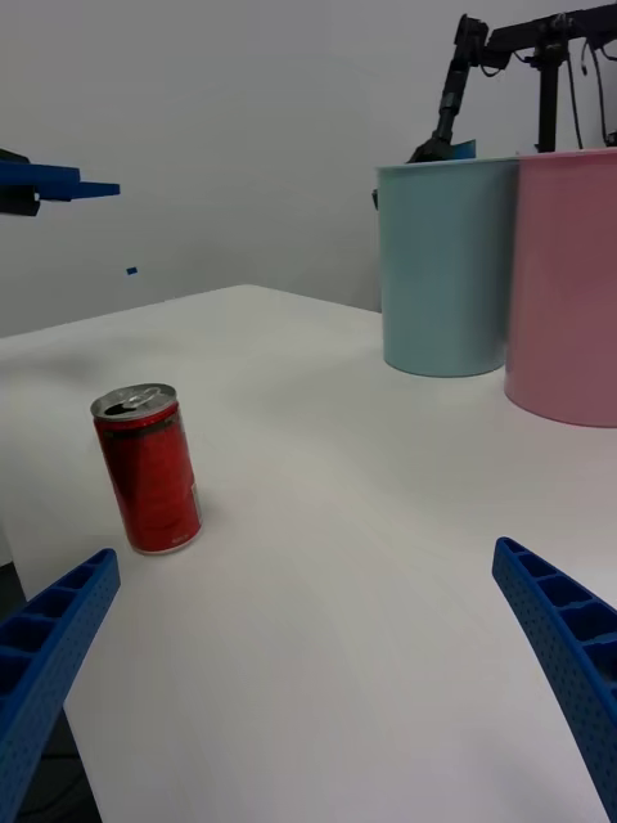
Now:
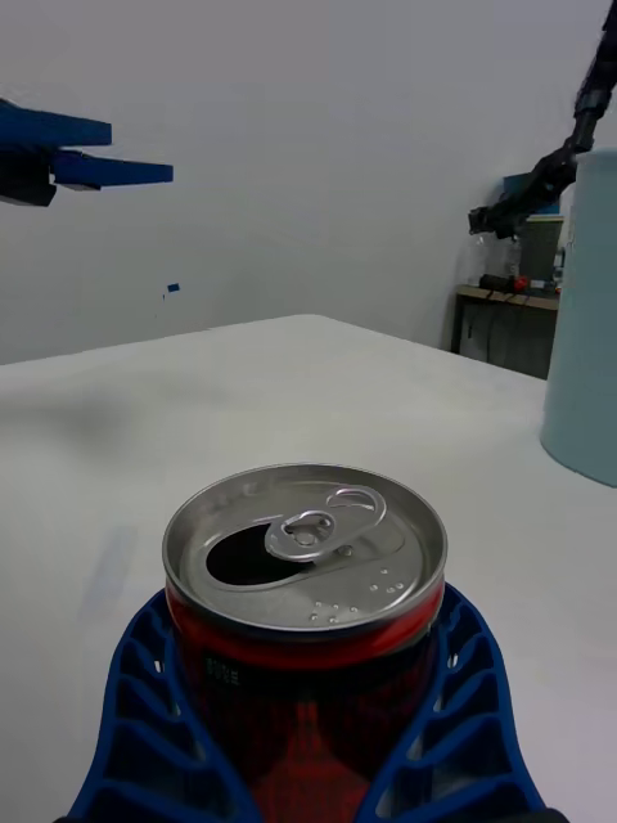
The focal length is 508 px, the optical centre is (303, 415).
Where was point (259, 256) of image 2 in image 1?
[206, 236]
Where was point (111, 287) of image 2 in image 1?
[76, 271]
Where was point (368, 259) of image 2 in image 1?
[306, 233]
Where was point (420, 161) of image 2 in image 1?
[347, 142]
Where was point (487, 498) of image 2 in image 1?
[336, 386]
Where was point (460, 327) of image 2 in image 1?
hidden
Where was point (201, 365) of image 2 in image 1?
[156, 326]
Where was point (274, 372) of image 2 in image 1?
[212, 327]
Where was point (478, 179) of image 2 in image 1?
[403, 155]
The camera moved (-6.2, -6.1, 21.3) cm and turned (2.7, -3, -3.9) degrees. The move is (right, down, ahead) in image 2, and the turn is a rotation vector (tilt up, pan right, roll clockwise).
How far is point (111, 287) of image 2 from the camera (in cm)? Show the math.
Same point in image 1: (76, 271)
Lens distortion: small
Corrected for the turn = (76, 271) rotated by (-2.7, 3, 3.9) degrees = (119, 286)
Shift in x = 119 − 111 = 8 px, too small to triangulate
Depth ≈ 123.0 cm
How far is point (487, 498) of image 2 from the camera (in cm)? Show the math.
Same point in image 1: (336, 386)
Lens distortion: small
Corrected for the turn = (336, 386) rotated by (-2.7, 3, 3.9) degrees = (364, 413)
Shift in x = 364 − 487 = -123 px
Pixels from centre = 364 − 303 = 61 px
Depth = (focal length × move right − pixels from centre × move ahead) ÷ shift = (508 × (-6.2) − 61 × 21.3) ÷ (-123) = (-3149.6 − 1299.3) ÷ (-123) = -4448.9 ÷ (-123) = 36.2 cm
